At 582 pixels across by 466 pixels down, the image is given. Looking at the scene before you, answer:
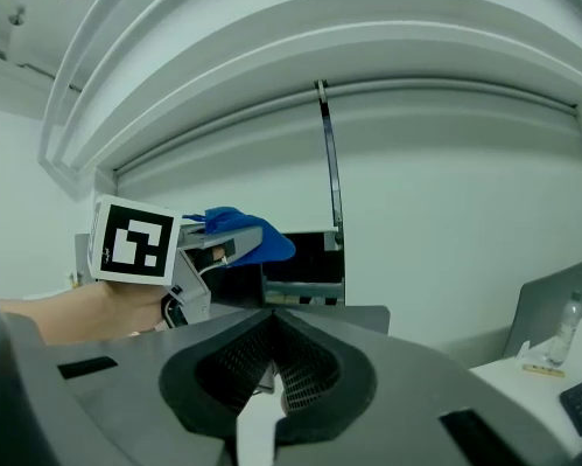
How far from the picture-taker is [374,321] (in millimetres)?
384

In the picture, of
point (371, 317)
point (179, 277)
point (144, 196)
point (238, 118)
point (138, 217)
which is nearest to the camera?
point (138, 217)

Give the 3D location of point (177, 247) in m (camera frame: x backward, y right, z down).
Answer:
(-0.140, -0.102, 0.014)

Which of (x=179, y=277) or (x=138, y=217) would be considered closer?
(x=138, y=217)

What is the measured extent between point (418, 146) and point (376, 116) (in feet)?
0.675

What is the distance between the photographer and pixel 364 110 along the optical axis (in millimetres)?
619

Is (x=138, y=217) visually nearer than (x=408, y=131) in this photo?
Yes

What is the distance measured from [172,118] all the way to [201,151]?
0.809 feet

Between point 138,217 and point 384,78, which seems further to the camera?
point 384,78

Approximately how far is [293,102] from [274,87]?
0.352ft

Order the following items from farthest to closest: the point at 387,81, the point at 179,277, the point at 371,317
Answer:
the point at 387,81 → the point at 371,317 → the point at 179,277

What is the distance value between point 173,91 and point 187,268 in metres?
1.140

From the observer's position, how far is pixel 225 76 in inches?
21.67

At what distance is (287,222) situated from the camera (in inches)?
28.84

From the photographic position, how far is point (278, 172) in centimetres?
73.6

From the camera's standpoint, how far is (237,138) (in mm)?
787

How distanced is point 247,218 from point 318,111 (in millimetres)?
697

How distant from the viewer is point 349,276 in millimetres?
672

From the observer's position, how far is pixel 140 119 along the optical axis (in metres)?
0.724

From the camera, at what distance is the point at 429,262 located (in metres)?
0.585

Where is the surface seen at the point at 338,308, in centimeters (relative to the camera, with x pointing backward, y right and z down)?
(-40.2, 11.6, 18.1)

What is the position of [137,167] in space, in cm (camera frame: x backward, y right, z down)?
(-105.4, -122.6, -52.2)

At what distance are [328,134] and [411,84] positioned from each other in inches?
17.19
